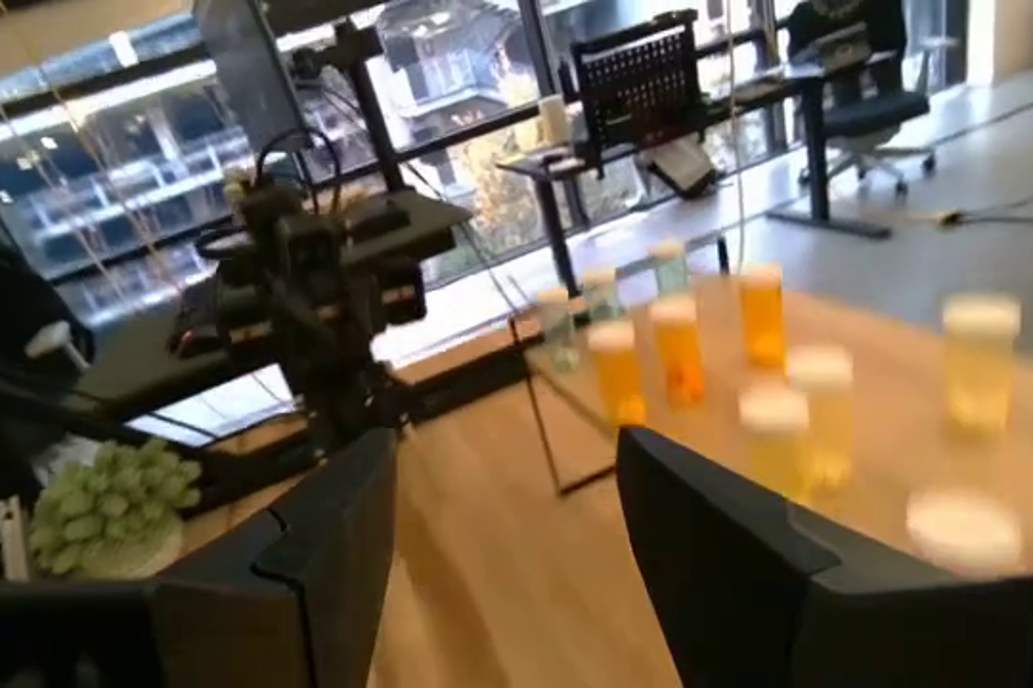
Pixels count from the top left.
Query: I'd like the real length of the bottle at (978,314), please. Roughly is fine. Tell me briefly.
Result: Roughly 65 millimeters.
